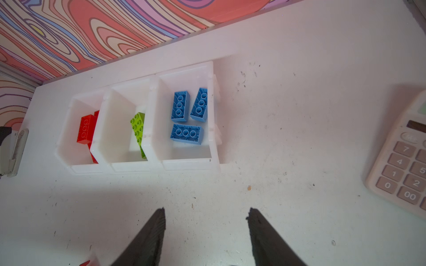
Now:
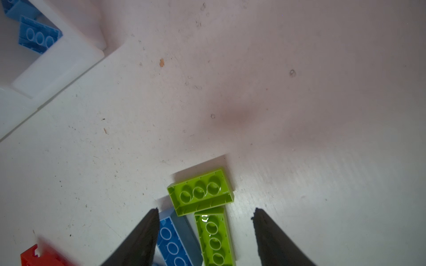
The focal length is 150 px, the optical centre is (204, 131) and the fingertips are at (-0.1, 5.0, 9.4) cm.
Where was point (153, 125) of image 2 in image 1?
[229, 222]
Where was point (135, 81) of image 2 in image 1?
[227, 188]
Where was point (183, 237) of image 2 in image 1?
out of view
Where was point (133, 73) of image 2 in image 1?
[227, 182]
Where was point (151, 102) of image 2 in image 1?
[233, 206]
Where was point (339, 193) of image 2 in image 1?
out of view
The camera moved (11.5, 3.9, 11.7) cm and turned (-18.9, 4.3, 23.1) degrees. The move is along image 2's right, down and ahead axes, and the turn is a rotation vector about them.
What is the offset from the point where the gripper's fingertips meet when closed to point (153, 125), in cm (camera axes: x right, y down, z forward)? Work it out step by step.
In image 1: (229, 222)
Lens distortion: small
Without the rotation = (229, 222) rotated by (18.9, -4.3, -23.1) degrees = (236, 152)
Disparity in x = 236 - 153 = 83 px
Pixels from centre = 236 - 204 = 32 px
Depth = (focal length * move right - pixels from centre * move ahead) / disparity = (150 * 11.5 - 32 * 11.7) / 83 = (1725 - 374.4) / 83 = 1350.6 / 83 = 16.3 cm
Right of the camera = (x - centre x) * depth / focal length = (153 - 204) * 16.3 / 150 = -5.5 cm
Down from the camera = (y - centre y) * depth / focal length = (125 - 131) * 16.3 / 150 = -0.7 cm
Offset = (right, down, depth) - fingertips = (-5.5, -0.7, 16.3) - (-0.1, 5.0, 9.4) = (-5.4, -5.7, 6.9) cm
Between the fingers? no
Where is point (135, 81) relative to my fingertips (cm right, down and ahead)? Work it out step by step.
In image 1: (227, 188)
Lens distortion: small
Without the rotation = (227, 188) rotated by (18.9, -4.3, -23.1) degrees = (224, 127)
Disparity in x = 224 - 135 = 89 px
Pixels from centre = 224 - 204 = 20 px
Depth = (focal length * move right - pixels from centre * move ahead) / disparity = (150 * 11.5 - 20 * 11.7) / 89 = (1725 - 234) / 89 = 1491 / 89 = 16.8 cm
Right of the camera ~ -7.7 cm
Down from the camera ~ -5.3 cm
Offset = (right, down, depth) - fingertips = (-7.7, -5.3, 16.8) - (-0.1, 5.0, 9.4) = (-7.6, -10.3, 7.4) cm
Between the fingers? no
